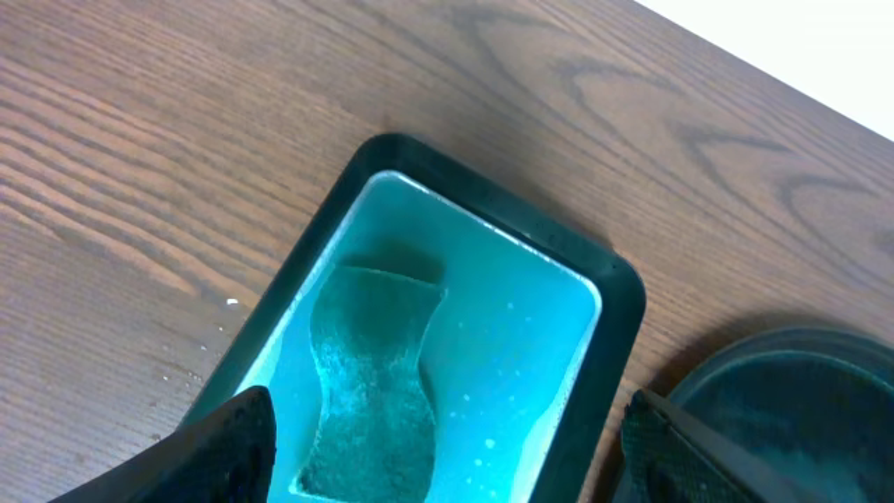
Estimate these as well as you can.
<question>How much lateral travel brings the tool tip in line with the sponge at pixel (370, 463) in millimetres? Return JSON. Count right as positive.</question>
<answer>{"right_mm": -38}</answer>
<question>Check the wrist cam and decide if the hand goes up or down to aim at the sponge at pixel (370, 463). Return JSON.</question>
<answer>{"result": "down"}</answer>
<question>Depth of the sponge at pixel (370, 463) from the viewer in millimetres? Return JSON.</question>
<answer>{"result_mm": 219}</answer>
